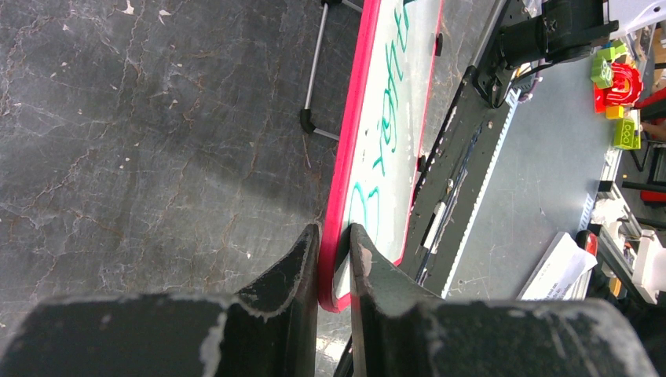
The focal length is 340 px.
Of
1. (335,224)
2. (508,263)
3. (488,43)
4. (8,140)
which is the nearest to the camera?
(335,224)

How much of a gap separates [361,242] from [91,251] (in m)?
0.241

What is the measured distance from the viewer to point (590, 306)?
0.114 feet

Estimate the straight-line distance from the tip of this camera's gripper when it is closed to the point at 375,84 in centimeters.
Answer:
6.8

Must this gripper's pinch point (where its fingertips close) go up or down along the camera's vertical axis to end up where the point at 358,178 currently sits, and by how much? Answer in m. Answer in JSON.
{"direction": "up", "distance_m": 0.023}

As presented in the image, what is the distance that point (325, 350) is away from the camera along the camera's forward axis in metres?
0.377

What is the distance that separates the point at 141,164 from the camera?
0.898ft

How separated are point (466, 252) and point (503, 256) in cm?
10.0

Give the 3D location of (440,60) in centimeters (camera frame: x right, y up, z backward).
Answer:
(14.1, 18.0, -47.0)

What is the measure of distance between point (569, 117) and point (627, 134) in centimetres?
25.2

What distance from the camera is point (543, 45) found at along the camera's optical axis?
477 mm

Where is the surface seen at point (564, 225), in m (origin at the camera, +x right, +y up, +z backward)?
(0.463, -0.075, -0.690)

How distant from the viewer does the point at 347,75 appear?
1.260 feet

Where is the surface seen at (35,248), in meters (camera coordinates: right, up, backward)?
(-0.215, -0.042, -0.239)

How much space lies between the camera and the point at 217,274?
0.309m

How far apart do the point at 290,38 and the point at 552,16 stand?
0.359m

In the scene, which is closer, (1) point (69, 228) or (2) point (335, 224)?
(2) point (335, 224)

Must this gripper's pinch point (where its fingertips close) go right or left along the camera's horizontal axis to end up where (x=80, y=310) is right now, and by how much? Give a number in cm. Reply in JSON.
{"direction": "left", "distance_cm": 2.4}

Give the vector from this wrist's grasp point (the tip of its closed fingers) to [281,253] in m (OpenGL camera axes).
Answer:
(-0.056, -0.046, -0.195)

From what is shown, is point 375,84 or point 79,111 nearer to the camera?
point 375,84

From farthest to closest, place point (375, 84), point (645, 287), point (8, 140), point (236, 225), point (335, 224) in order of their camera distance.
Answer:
point (645, 287) > point (236, 225) > point (8, 140) > point (375, 84) > point (335, 224)

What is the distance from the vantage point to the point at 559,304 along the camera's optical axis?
0.112ft

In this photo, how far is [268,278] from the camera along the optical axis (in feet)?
0.294

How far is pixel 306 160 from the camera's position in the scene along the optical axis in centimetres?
35.8

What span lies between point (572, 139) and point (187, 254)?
29.80 inches

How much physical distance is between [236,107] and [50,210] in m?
0.162

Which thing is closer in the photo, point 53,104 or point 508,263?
point 53,104
